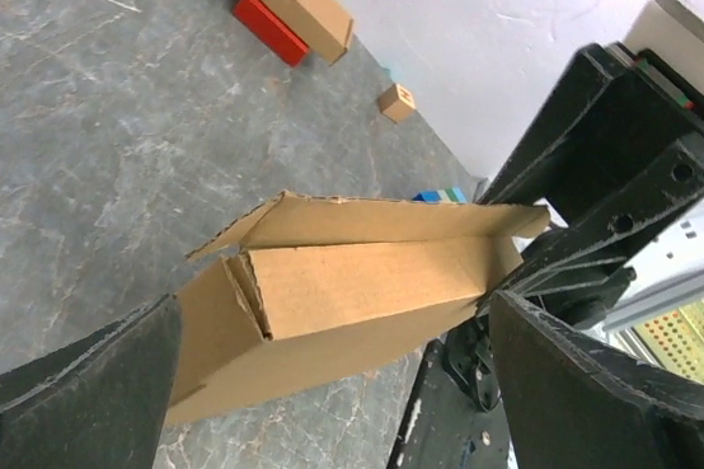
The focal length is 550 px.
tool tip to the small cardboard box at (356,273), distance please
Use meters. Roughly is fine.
0.06
